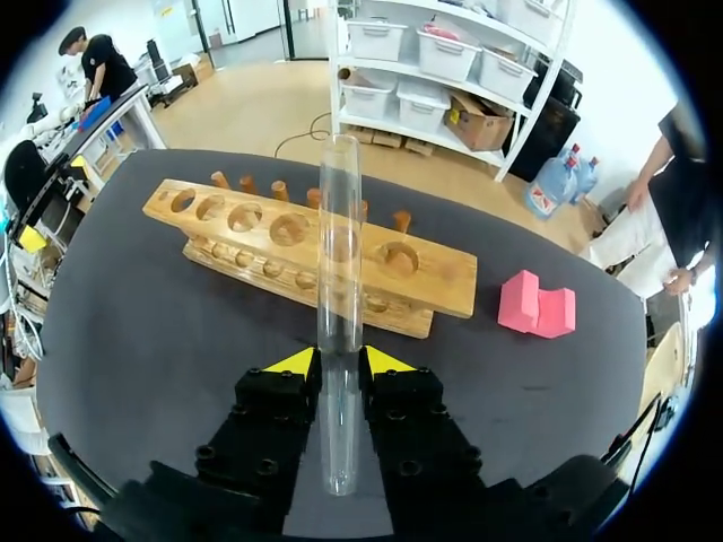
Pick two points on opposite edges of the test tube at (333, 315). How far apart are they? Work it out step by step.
True span ≈ 1.9 cm
Edges: (317, 315), (360, 316)
Span in pixels = √((360 - 317)² + (316 - 315)²) = 43 px
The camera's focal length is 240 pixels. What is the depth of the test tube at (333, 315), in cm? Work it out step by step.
Depth = focal length · true span / span in pixels = 240 · 1.9 / 43 = 10.6 cm
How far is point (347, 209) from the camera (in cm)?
11.1
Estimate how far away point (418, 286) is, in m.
0.11
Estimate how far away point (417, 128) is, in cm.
122.4
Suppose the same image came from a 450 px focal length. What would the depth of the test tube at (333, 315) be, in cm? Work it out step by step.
Depth = focal length · true span / span in pixels = 450 · 1.9 / 43 = 19.9 cm
